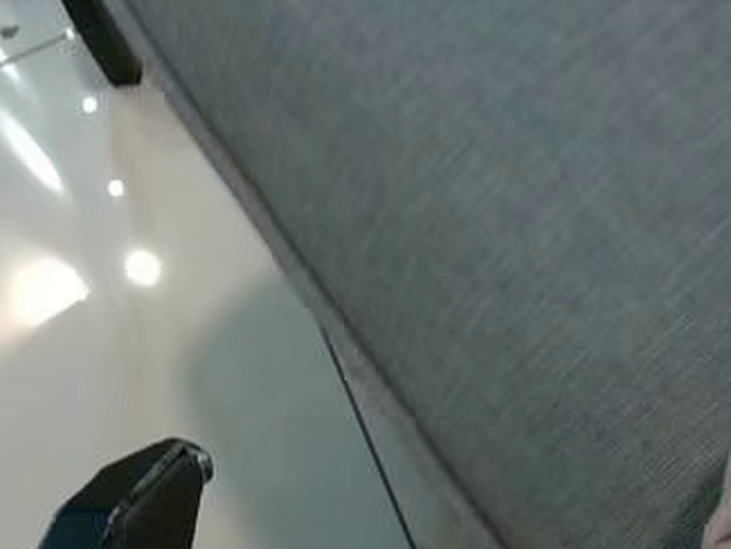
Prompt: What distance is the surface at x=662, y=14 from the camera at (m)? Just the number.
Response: 0.193

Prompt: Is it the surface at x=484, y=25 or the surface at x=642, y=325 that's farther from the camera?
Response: surface at x=484, y=25

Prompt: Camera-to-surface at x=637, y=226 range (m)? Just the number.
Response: 0.178

